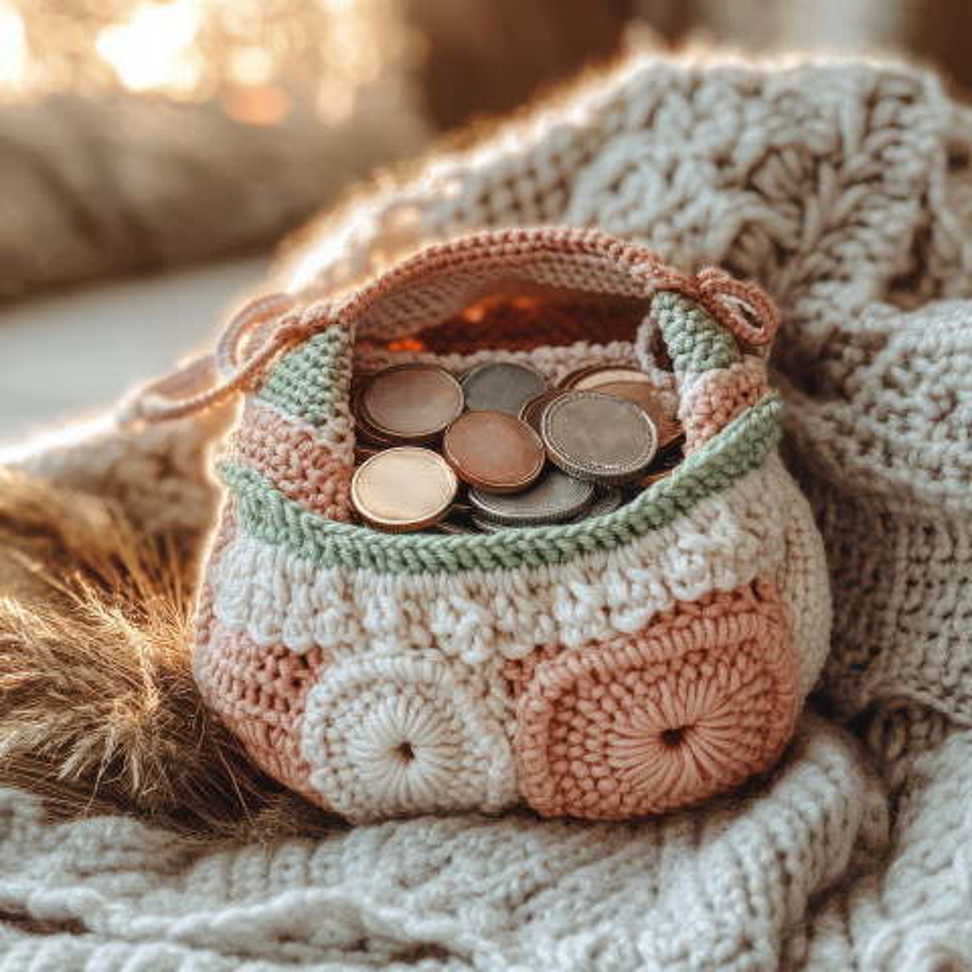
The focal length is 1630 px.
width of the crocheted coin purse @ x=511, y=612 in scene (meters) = 0.124
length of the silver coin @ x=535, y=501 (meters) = 0.024
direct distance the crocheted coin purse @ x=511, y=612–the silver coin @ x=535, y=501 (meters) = 0.025
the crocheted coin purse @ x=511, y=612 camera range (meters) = 0.322
